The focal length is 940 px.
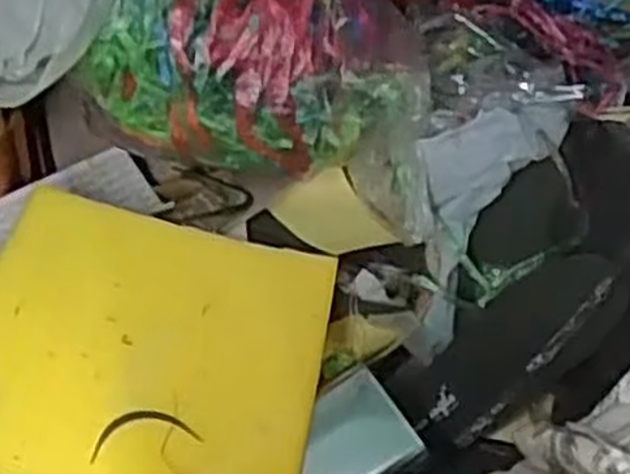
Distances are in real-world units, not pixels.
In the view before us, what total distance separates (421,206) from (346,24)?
0.18 metres

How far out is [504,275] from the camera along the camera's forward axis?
2.897 ft

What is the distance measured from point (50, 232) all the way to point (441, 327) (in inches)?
13.80

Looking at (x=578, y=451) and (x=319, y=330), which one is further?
(x=319, y=330)

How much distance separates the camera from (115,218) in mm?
797

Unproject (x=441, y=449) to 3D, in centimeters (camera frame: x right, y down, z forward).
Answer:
(11.8, 19.7, 87.7)

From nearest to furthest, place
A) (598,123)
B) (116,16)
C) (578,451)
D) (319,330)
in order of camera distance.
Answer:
1. (578,451)
2. (116,16)
3. (319,330)
4. (598,123)

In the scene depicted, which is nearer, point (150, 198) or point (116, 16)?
point (116, 16)

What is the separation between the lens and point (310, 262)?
0.82 meters

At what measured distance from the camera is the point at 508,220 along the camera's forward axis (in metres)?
0.89

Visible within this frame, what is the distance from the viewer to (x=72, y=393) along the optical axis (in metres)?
0.74

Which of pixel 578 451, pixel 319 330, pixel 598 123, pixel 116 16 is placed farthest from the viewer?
pixel 598 123

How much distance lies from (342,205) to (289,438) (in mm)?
247

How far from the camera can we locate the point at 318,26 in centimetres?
78.1

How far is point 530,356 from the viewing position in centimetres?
84.9

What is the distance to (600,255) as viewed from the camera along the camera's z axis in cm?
85.0

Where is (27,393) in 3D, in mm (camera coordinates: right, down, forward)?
(-218, 119, 738)

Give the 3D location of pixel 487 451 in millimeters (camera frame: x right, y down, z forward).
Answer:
(163, 203, 893)

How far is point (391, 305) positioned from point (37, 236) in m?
0.31

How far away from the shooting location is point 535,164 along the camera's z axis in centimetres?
90.4

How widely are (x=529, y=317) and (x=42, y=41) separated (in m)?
0.47

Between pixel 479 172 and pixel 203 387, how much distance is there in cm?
32.0

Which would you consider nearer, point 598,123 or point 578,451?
point 578,451
